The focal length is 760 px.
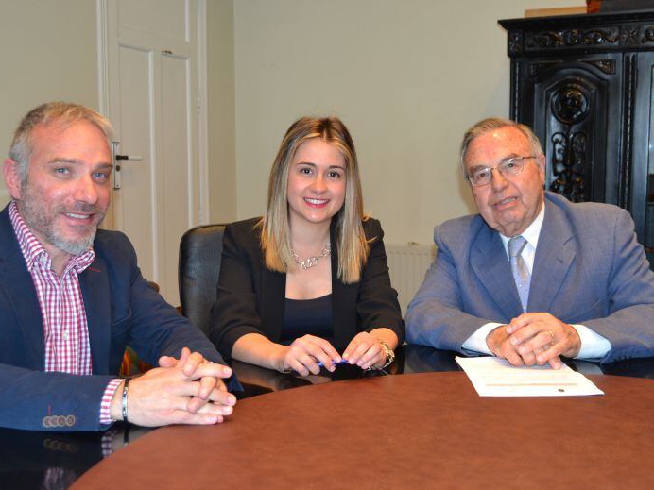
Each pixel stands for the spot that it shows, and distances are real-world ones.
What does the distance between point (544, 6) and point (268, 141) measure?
220 cm

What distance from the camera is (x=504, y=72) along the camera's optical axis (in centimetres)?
493

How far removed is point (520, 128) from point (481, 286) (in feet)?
1.66

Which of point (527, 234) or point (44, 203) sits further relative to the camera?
point (527, 234)

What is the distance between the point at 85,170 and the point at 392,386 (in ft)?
2.83

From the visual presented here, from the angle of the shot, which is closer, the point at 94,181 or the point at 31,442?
the point at 31,442

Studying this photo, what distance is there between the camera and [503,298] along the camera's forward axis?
2.10 meters

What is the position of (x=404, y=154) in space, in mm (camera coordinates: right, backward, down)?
(540, -5281, -629)

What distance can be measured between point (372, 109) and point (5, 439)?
14.5ft

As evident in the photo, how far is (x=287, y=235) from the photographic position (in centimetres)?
232

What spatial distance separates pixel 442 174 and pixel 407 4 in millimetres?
1179

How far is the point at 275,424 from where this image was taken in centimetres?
122

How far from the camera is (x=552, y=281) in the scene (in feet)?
6.82

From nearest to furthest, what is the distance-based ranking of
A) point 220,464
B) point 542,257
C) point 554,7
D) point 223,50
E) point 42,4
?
point 220,464 → point 542,257 → point 42,4 → point 554,7 → point 223,50

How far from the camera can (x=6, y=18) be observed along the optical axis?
12.2ft

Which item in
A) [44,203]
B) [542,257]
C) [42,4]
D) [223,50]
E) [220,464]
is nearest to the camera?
[220,464]

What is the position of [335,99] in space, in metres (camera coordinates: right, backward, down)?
(0.06, -5.50, -1.05)

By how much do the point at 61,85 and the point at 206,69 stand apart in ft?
5.10

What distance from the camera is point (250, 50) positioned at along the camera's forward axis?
579cm

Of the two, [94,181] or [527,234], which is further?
[527,234]

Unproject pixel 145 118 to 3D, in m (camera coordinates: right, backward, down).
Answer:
(-1.17, -4.92, -0.82)

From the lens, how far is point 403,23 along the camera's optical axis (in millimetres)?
5202

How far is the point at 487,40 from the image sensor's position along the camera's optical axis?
16.3ft
